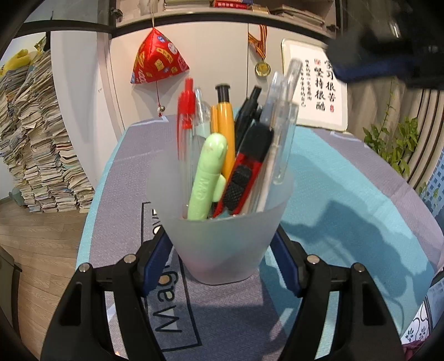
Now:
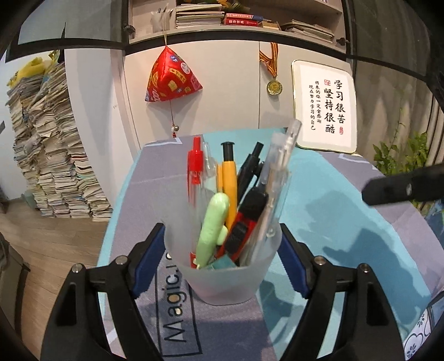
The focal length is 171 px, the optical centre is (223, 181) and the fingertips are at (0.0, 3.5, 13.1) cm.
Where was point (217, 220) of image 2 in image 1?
[214, 165]
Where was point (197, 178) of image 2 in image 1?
[188, 123]
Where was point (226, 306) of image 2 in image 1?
[225, 285]
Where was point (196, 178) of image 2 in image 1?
[188, 122]
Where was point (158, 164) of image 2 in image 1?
[143, 140]
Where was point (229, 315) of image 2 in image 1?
[230, 296]
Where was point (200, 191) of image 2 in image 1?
[192, 140]
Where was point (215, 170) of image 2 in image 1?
[208, 115]
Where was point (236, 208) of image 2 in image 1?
[234, 154]
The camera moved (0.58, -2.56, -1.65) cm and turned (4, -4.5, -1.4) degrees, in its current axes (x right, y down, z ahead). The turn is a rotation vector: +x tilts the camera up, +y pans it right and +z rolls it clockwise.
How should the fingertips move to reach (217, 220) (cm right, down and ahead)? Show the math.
Same point in image 1: (214, 165)
Lens distortion: small
With the camera's turn undone = (214, 165) rotated by (-4, 4.5, 1.4) degrees = (228, 177)
Shift in y = 177 - 220 = -43 px
Pixels from centre = 177 - 181 = -4 px
Depth = (focal length × move down - pixels from centre × move ahead) / shift = (171 × (-2.56) - (-4) × (-1.65)) / (-43) = (-437.76 - 6.6) / (-43) = -444.36 / (-43) = 10.3 cm
Right of the camera = (x - centre x) × depth / focal length = (217 - 223) × 10.3 / 171 = -0.4 cm
Down from the camera = (y - centre y) × depth / focal length = (220 - 181) × 10.3 / 171 = 2.3 cm
From the fingertips = (right, down, depth) - fingertips = (-0.4, 2.3, 10.3) - (0.0, 3.5, 13.1) = (-0.4, -1.2, -2.8) cm
If I closed now, would that point be between the fingertips? maybe
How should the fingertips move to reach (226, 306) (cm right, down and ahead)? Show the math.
Same point in image 1: (225, 285)
Lens distortion: significant, but it mostly cancels in the depth
With the camera's turn undone = (225, 285) rotated by (-4, 4.5, 1.4) degrees = (236, 303)
Shift in x = 236 - 226 = 10 px
Pixels from centre = 236 - 223 = 13 px
Depth = (focal length × move right - pixels from centre × move ahead) / shift = (171 × 0.58 - 13 × (-1.65)) / 10 = (99.18 - (-21.45)) / 10 = 120.63 / 10 = 12.1 cm
Right of the camera ≈ 0.3 cm
Down from the camera ≈ 11.0 cm
From the fingertips = (right, down, depth) - fingertips = (0.3, 11.0, 12.1) - (0.0, 3.5, 13.1) = (0.3, 7.5, -1.0) cm
If I closed now, would that point be between the fingertips? no
